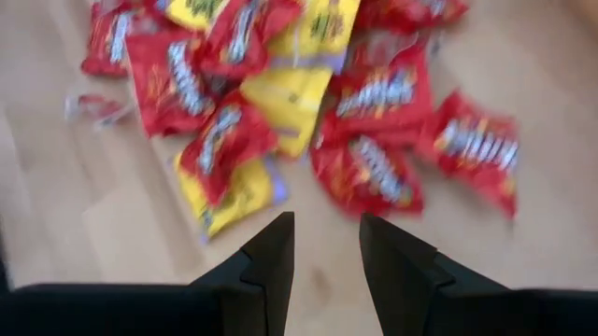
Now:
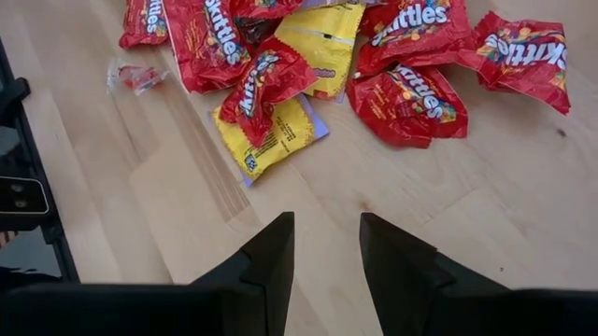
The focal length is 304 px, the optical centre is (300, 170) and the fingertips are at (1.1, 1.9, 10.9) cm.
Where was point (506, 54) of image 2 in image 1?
[462, 148]
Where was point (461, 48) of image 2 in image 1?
[422, 130]
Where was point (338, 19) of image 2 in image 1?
[304, 81]
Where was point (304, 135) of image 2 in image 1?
[263, 197]
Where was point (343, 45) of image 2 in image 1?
[308, 108]
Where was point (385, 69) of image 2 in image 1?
[348, 140]
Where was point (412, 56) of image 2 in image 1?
[375, 131]
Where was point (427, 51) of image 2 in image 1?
[390, 129]
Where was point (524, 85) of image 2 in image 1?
[478, 182]
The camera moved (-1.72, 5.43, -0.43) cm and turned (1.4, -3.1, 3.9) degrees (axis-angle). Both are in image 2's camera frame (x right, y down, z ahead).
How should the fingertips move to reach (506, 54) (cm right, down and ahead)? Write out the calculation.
Match in image 1: (462, 148)
Lens distortion: small
Without the rotation = (462, 148) rotated by (-1.4, 3.1, -3.9) degrees = (482, 143)
Shift in y = 143 - 54 = 89 px
Pixels from centre = 143 - 170 = -27 px
Depth = (focal length × move down - pixels from centre × move ahead) / shift = (304 × 5.43 - (-27) × (-0.43)) / 89 = (1650.72 - 11.61) / 89 = 1639.11 / 89 = 18.4 cm
Right of the camera ≈ 12.6 cm
Down from the camera ≈ -7.1 cm
Offset = (right, down, depth) - fingertips = (12.6, -7.1, 18.4) - (1.1, 1.9, 10.9) = (11.5, -9.0, 7.5) cm
If I closed now, would that point be between the fingertips? no
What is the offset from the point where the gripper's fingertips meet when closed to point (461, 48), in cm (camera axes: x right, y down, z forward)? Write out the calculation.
Match in image 1: (422, 130)
Lens distortion: small
Without the rotation = (422, 130) rotated by (-1.4, 3.1, -3.9) degrees = (438, 128)
Shift in y = 128 - 48 = 80 px
Pixels from centre = 128 - 170 = -42 px
Depth = (focal length × move down - pixels from centre × move ahead) / shift = (304 × 5.43 - (-42) × (-0.43)) / 80 = (1650.72 - 18.06) / 80 = 1632.66 / 80 = 20.4 cm
Right of the camera = (x - centre x) × depth / focal length = (461 - 300) × 20.4 / 304 = 10.8 cm
Down from the camera = (y - centre y) × depth / focal length = (48 - 170) × 20.4 / 304 = -8.2 cm
Offset = (right, down, depth) - fingertips = (10.8, -8.2, 20.4) - (1.1, 1.9, 10.9) = (9.7, -10.1, 9.5) cm
If I closed now, would that point be between the fingertips? no
